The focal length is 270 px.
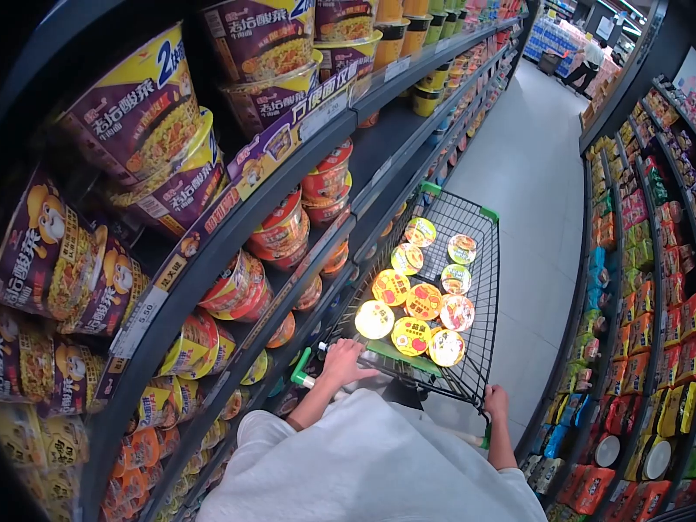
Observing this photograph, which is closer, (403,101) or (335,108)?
(335,108)

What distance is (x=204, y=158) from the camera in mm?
215

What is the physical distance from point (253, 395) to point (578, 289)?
2262 mm

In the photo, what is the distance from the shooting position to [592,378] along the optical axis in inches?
38.23

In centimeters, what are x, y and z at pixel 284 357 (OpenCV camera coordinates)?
(-21.2, 31.7, 82.4)

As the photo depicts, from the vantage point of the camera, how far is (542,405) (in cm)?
123.8

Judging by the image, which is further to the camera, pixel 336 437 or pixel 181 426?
pixel 181 426

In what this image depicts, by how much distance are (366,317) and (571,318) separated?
1.680 meters

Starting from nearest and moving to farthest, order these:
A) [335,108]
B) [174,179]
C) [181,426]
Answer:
1. [174,179]
2. [335,108]
3. [181,426]

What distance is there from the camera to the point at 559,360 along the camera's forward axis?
51.93 inches

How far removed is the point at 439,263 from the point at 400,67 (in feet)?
3.084

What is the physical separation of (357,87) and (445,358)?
859 mm

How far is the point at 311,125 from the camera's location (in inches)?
12.80

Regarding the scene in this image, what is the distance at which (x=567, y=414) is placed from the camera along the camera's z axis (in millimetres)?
954

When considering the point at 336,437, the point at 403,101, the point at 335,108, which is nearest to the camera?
the point at 336,437

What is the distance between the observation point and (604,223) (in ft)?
4.832

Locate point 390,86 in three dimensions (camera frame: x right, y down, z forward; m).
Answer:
(0.074, -0.329, 0.419)

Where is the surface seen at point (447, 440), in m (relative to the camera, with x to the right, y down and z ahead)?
(0.172, 0.321, 0.373)

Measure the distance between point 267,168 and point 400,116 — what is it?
776 millimetres

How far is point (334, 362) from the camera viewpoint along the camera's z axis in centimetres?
57.3

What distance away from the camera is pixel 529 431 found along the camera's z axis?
116.1 cm

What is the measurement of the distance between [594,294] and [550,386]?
76.5cm

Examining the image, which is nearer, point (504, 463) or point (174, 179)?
point (174, 179)
